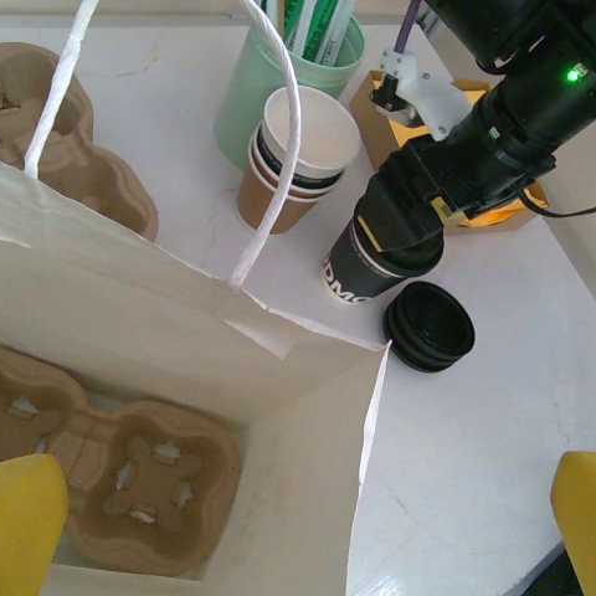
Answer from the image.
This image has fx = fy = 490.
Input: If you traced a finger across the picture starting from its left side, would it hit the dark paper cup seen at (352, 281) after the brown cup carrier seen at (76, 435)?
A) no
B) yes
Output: B) yes
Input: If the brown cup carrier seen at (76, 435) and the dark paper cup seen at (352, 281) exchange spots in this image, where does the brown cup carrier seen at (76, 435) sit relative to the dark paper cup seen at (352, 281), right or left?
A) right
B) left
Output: A) right
